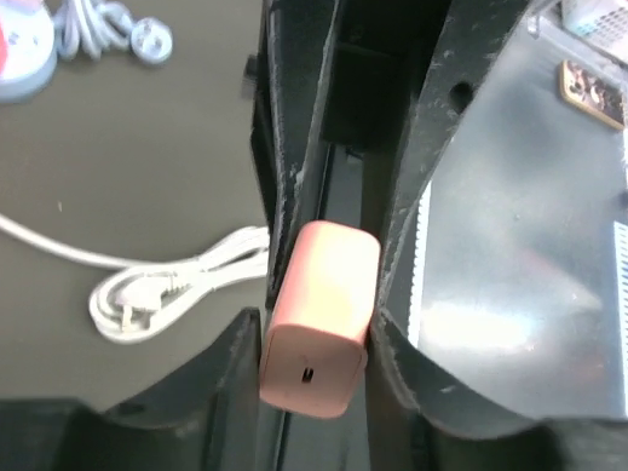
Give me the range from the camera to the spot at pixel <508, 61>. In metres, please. 0.710
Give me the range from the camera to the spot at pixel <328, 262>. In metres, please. 0.133
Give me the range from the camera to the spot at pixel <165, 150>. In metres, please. 0.439
